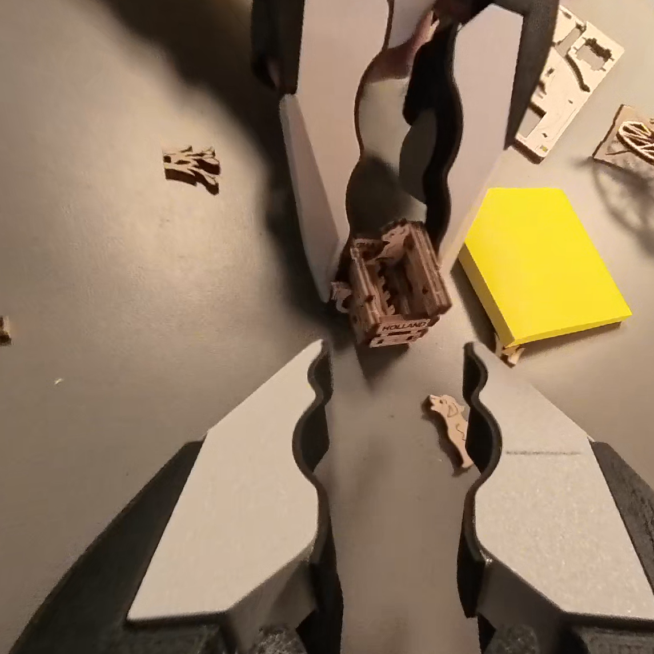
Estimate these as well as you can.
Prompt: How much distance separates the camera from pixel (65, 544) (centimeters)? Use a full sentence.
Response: From the viewpoint of this photo, pixel (65, 544) is 12.6 centimeters away.

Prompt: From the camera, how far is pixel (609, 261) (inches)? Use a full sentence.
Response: Along the camera's viewing axis, pixel (609, 261) is 8.9 inches out.

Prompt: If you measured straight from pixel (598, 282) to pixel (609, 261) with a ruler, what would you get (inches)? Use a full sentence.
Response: In the real scene, pixel (598, 282) and pixel (609, 261) are separated by 1.2 inches, point to point.

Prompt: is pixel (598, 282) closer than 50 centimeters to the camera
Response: yes

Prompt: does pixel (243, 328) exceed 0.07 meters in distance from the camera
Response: yes

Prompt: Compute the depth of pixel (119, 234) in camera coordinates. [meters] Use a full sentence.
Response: The distance from the camera to pixel (119, 234) is 0.175 meters.

